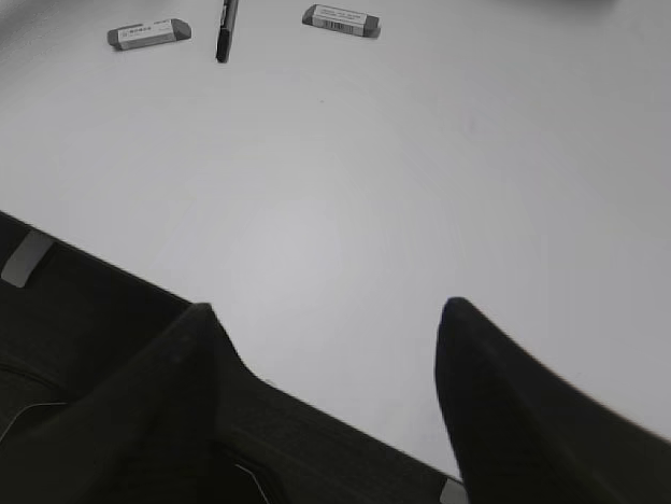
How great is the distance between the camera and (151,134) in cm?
39.9

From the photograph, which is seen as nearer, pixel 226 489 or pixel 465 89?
pixel 465 89

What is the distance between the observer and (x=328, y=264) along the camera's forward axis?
14.07 inches

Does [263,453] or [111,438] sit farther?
[263,453]

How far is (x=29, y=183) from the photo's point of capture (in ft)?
1.257

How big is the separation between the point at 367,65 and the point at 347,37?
0.033m

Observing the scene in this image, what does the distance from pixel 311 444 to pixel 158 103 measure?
0.786 metres

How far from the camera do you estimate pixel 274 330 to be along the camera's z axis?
34.1 centimetres

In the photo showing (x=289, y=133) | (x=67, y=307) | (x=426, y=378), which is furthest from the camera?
(x=67, y=307)

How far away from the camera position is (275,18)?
1.454ft

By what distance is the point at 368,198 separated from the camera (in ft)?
1.233

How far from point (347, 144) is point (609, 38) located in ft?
0.785

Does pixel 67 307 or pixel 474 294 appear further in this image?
pixel 67 307

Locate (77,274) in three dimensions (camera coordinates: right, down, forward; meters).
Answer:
(-0.550, 0.047, 1.139)

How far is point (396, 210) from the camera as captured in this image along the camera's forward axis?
37.2 cm

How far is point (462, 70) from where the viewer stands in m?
0.420

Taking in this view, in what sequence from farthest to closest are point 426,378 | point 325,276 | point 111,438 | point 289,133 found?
1. point 289,133
2. point 325,276
3. point 426,378
4. point 111,438

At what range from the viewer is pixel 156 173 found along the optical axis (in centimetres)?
38.5

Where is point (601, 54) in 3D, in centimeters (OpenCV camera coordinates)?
(21.6, -16.0, 42.5)

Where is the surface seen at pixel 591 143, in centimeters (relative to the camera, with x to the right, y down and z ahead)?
(19.1, -8.0, 39.2)

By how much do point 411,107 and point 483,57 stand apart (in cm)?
7.8

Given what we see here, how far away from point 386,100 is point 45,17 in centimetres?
29.8
